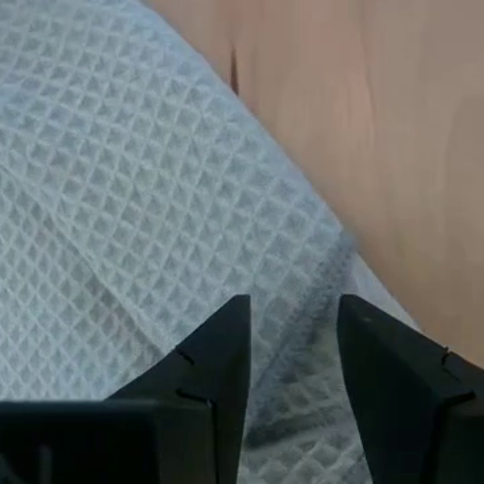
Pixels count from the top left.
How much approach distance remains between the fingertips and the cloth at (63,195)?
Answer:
0.050 meters
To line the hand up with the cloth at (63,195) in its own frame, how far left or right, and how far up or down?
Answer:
0.075 meters left and 0.021 meters up
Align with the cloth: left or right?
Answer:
left
